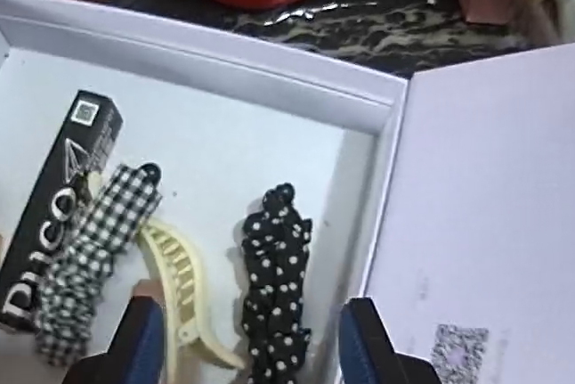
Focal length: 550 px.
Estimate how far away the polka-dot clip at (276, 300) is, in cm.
23.4
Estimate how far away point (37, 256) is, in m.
0.227
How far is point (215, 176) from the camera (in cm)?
26.7
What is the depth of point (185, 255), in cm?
23.3
